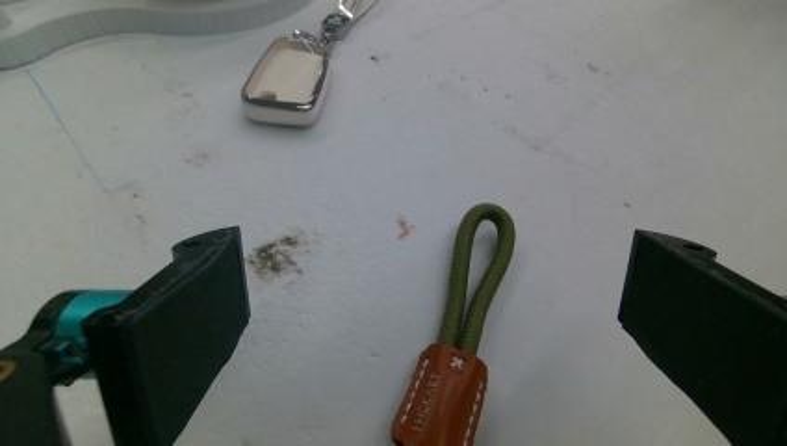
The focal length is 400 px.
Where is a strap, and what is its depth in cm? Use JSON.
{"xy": [461, 337], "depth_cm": 14.2}
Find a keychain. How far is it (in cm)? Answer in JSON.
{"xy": [283, 93], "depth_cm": 20.9}
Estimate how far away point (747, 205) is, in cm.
19.8
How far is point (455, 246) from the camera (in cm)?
16.2
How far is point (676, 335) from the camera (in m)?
0.080
